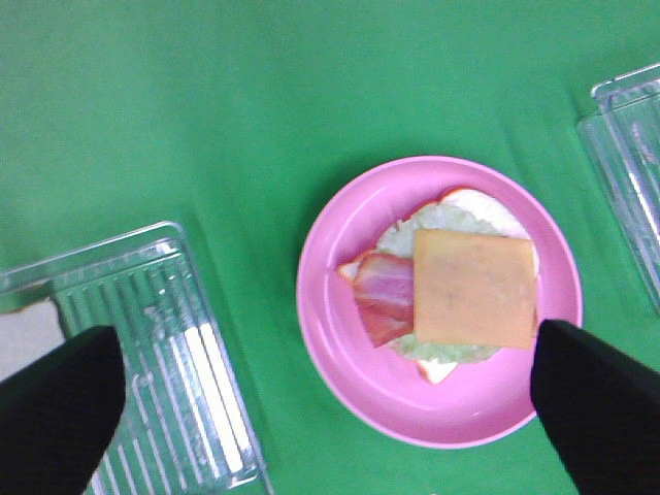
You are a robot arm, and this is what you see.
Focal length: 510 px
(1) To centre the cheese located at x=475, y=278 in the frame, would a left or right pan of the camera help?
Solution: Right
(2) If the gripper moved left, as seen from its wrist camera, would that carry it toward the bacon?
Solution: No
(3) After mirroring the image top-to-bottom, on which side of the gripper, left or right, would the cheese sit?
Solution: Right
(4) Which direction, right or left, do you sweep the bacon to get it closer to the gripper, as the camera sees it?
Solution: Left
